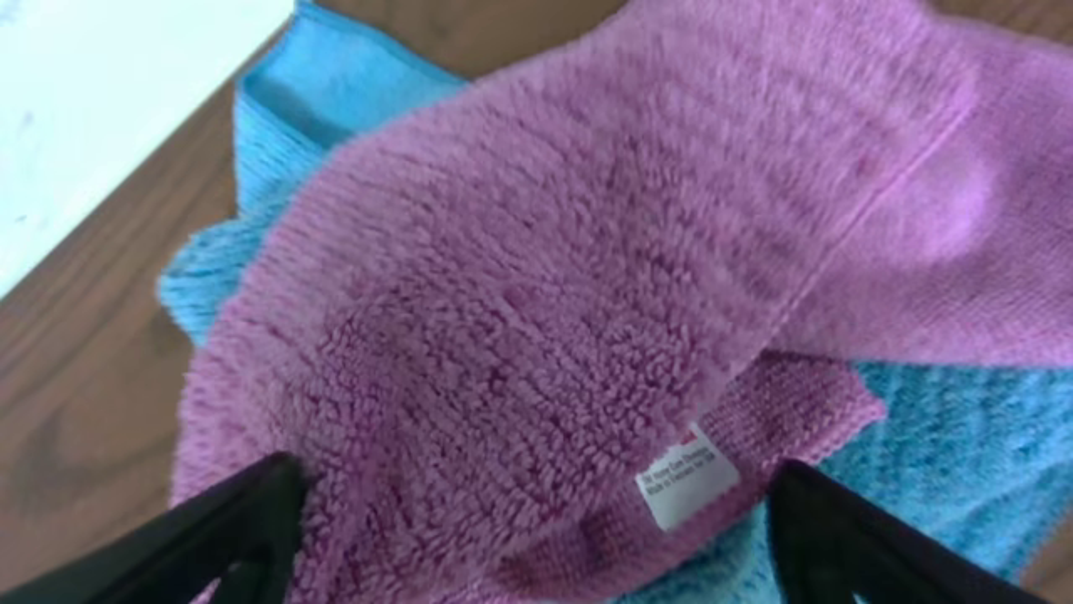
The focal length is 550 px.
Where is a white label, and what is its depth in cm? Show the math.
Pixel: (691, 475)
Opposite edges: (650, 511), (717, 450)
Span in the image = sqrt((717 - 650)**2 + (511 - 450)**2) = 91 px
Actual span ~ 1.6 cm
Distance from the camera = focal length * actual span / span in the image = 550 * 1.6 / 91 = 9.7 cm
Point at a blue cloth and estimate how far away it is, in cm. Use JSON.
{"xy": [963, 463], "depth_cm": 10.4}
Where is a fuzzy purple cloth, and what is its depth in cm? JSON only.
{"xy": [564, 267], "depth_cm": 9.6}
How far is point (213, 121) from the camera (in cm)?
21.8
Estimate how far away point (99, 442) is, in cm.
19.8
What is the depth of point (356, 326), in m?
0.097
